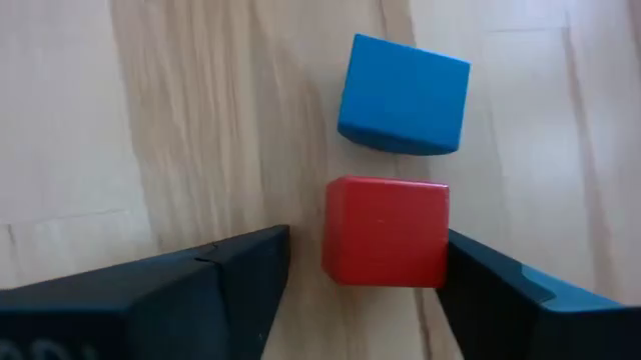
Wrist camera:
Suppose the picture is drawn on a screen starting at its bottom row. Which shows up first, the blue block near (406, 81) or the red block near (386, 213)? the red block
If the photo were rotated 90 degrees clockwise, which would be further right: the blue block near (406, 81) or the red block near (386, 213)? the blue block
